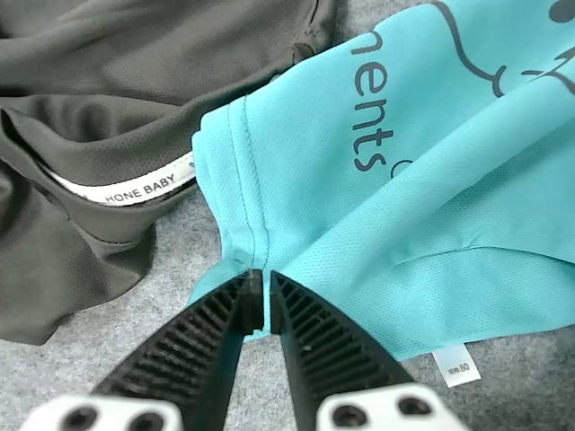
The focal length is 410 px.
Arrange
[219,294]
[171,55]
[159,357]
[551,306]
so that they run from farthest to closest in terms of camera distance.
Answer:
1. [171,55]
2. [551,306]
3. [219,294]
4. [159,357]

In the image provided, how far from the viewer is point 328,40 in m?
0.176

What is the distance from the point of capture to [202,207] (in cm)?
19.2

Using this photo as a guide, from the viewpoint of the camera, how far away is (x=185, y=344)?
95 mm

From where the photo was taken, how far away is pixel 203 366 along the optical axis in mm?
89

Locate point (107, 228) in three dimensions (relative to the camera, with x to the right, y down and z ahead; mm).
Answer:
(-72, 7, 173)

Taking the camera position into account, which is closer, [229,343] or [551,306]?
[229,343]

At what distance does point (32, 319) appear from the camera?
7.98 inches

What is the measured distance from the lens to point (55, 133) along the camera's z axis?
163 mm

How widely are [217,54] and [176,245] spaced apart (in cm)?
9.0

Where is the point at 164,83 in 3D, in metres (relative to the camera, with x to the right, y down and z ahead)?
(-0.052, -0.059, 0.189)

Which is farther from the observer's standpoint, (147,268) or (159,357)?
(147,268)

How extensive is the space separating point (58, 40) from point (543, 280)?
0.225 metres

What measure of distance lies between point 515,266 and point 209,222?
0.420 feet

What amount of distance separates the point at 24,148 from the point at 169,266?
0.079m

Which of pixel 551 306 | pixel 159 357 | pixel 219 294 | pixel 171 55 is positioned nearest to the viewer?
pixel 159 357

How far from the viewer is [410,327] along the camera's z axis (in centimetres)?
15.6

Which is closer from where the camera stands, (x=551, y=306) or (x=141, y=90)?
(x=551, y=306)

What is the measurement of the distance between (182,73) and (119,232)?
77 millimetres

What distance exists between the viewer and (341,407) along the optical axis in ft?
0.241

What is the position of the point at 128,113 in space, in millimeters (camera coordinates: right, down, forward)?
(-64, -41, 175)

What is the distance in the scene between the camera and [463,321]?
15.7 centimetres

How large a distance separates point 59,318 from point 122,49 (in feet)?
0.438
